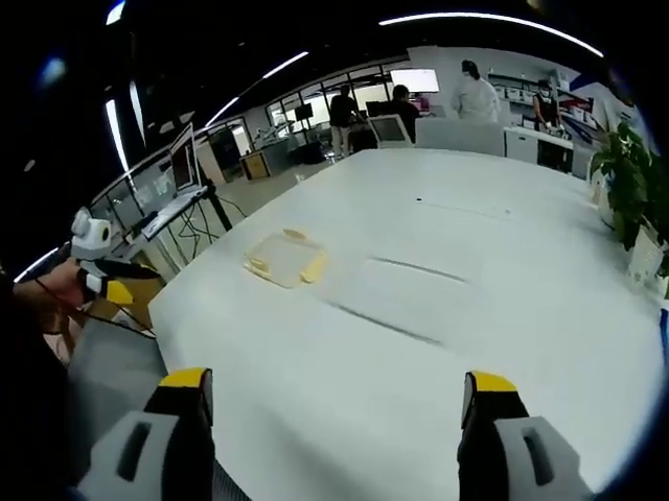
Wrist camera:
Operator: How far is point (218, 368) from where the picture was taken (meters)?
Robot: 0.248
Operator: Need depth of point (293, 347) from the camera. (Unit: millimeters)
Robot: 255
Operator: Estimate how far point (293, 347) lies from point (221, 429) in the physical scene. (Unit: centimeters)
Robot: 14.4
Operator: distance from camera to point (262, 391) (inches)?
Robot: 8.4
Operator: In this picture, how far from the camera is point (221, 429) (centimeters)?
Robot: 17.7
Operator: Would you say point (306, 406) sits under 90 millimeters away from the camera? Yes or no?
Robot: no
